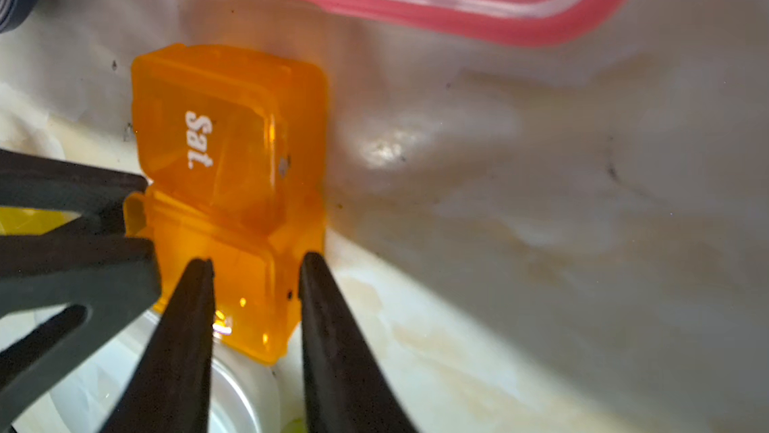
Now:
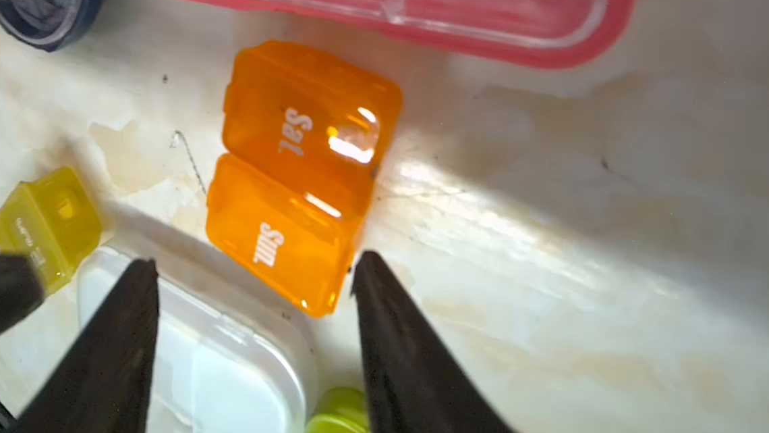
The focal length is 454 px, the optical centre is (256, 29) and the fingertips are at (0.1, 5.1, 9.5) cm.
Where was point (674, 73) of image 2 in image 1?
[700, 54]
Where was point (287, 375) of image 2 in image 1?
[242, 407]
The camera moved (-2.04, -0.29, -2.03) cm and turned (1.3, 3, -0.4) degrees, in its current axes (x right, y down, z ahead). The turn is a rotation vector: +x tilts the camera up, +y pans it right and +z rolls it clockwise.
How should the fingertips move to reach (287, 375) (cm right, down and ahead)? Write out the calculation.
In image 1: (242, 407)
Lens distortion: small
With the camera's turn undone = (242, 407) rotated by (-1.3, -3, 0.4) degrees = (215, 426)
Parallax in x = 215 - 287 = -72 px
Pixels from centre = 215 - 256 = -41 px
Depth = (focal length * move right - pixels from centre * move ahead) / parallax = (454 * (-2.04) - (-41) * (-2.03)) / (-72) = (-926.16 - 83.23) / (-72) = -1009.39 / (-72) = 14.0 cm
Right of the camera ~ 1.0 cm
Down from the camera ~ 10.0 cm
From the fingertips = (right, down, depth) - fingertips = (1.0, 10.0, 14.0) - (0.1, 5.1, 9.5) = (0.9, 4.9, 4.5) cm
Would closing now pinch that exact spot? no
